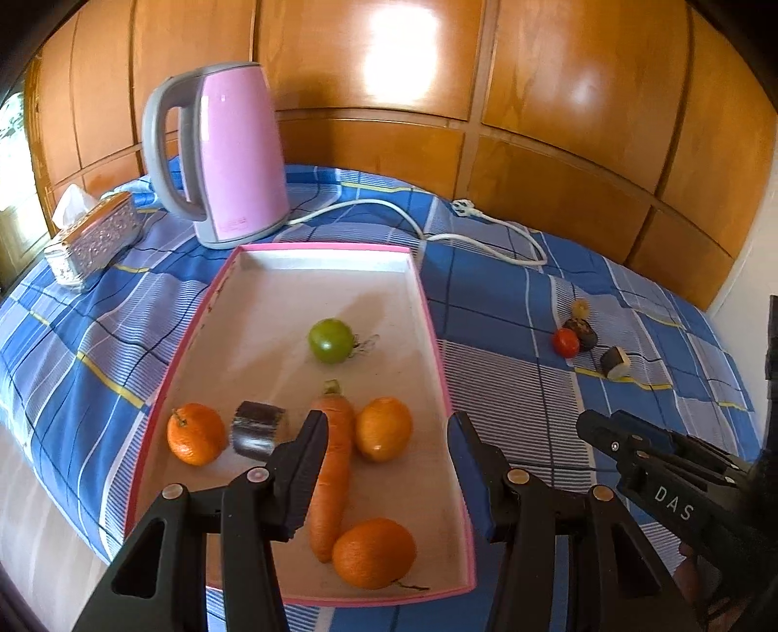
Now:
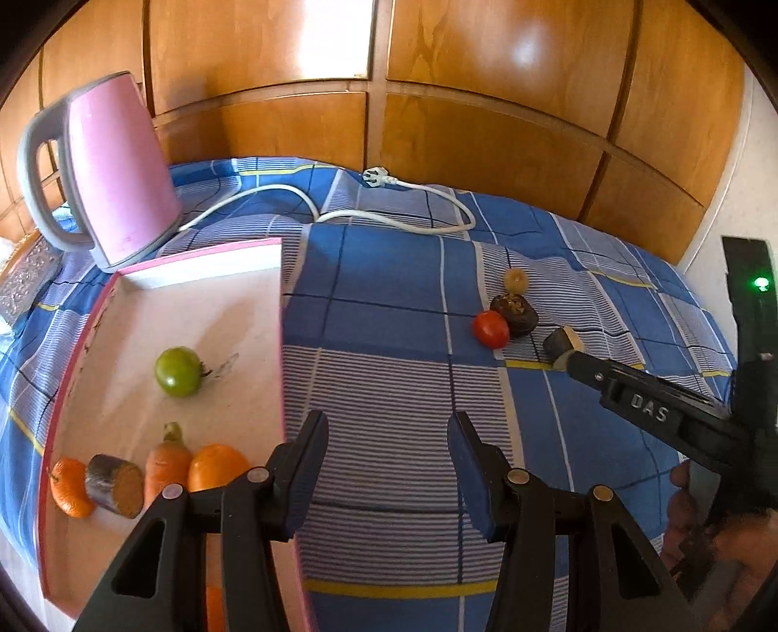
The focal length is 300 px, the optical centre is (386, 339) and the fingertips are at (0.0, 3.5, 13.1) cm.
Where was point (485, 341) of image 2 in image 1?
[561, 351]
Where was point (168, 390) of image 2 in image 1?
[320, 353]
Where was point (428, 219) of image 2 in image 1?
[511, 251]
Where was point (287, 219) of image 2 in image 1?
[404, 233]
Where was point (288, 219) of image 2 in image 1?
[404, 232]
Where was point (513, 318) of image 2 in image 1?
[582, 337]
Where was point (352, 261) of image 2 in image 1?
[460, 277]
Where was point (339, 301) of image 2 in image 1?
[453, 307]
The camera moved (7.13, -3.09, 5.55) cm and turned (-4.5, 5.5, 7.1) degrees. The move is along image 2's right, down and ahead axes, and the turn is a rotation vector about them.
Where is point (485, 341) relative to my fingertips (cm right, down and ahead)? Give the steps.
Match in image 1: (561, 351)
Lens distortion: too large to triangulate
Depth ≈ 21.7 cm
Right of the camera ≈ 7.4 cm
Down from the camera ≈ 0.2 cm
From the fingertips = (right, down, depth) - fingertips = (7.4, 0.2, 21.7) - (0.0, 3.5, 13.1) = (7.4, -3.3, 8.6) cm
Would closing now pinch that exact spot? no
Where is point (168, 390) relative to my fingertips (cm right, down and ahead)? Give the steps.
Match in image 1: (320, 353)
Lens distortion: too large to triangulate
Depth ≈ 14.8 cm
Right of the camera ≈ -13.5 cm
Down from the camera ≈ 3.2 cm
From the fingertips = (right, down, depth) - fingertips = (-13.5, 3.2, 14.8) - (0.0, 3.5, 13.1) = (-13.5, -0.3, 1.7) cm
Would closing now pinch that exact spot? no
